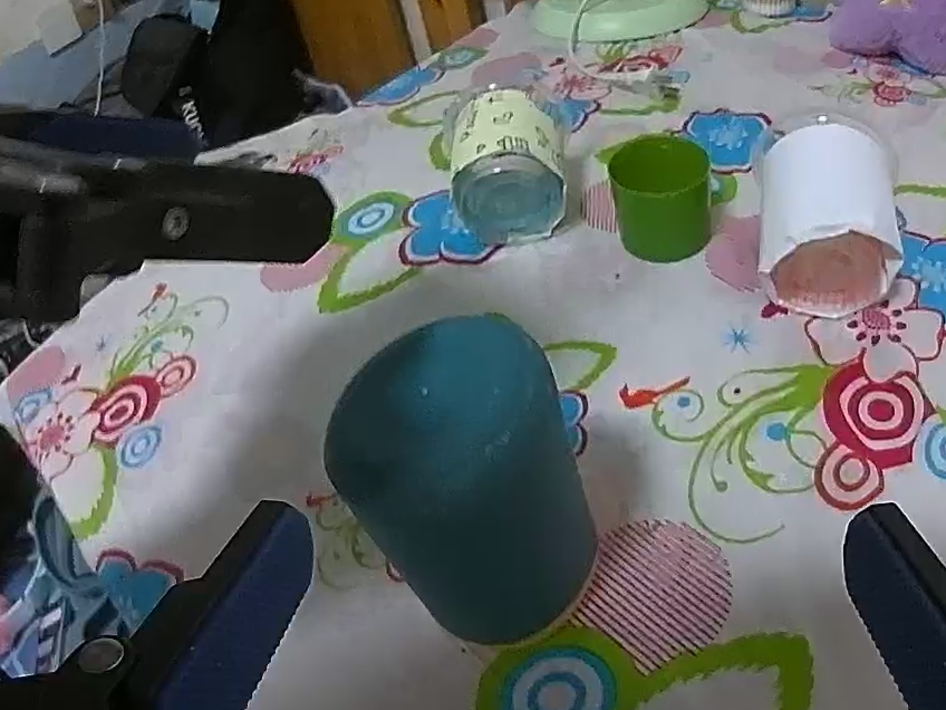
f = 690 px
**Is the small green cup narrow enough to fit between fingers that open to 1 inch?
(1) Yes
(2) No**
2

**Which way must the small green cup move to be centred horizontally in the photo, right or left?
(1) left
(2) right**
1

